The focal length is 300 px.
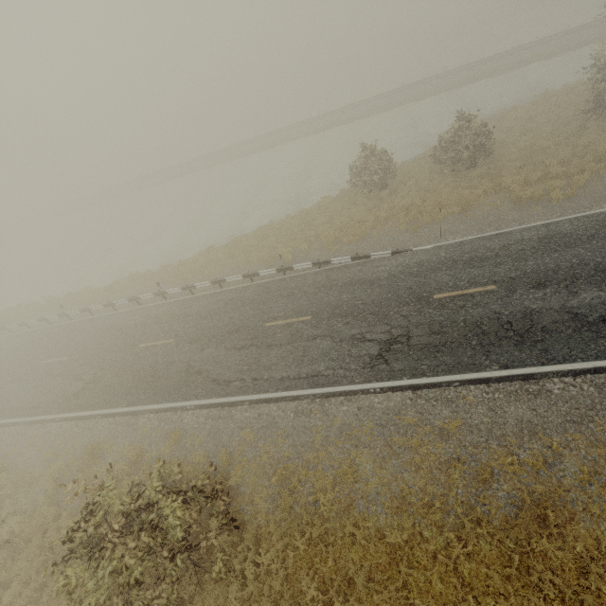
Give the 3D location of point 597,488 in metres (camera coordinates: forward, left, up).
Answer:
(7.00, -6.79, -4.27)

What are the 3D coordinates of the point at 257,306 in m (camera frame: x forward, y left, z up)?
(15.45, 2.34, -0.17)

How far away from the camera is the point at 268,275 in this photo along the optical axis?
695 inches

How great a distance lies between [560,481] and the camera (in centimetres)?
727

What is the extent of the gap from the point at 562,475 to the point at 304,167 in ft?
98.7

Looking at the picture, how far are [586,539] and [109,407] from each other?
16.5 m

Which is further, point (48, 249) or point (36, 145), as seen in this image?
point (36, 145)

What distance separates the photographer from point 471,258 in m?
13.1

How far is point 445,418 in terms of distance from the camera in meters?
9.09

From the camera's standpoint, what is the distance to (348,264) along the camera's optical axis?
51.4 feet

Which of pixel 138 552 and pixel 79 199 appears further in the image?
pixel 79 199

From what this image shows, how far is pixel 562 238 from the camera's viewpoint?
1233 centimetres

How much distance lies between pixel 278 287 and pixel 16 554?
46.0 ft

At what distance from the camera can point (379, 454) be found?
895cm

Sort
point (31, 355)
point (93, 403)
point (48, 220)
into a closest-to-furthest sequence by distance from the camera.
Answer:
point (93, 403) < point (31, 355) < point (48, 220)

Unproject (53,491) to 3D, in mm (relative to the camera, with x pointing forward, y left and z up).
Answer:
(11508, 9476, -7174)

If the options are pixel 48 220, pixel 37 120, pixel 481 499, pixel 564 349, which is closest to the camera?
pixel 481 499

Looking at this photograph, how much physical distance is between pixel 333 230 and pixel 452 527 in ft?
49.3

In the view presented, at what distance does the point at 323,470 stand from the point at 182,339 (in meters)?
9.75

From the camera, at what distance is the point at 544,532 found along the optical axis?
673 cm

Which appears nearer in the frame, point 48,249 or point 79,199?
point 48,249
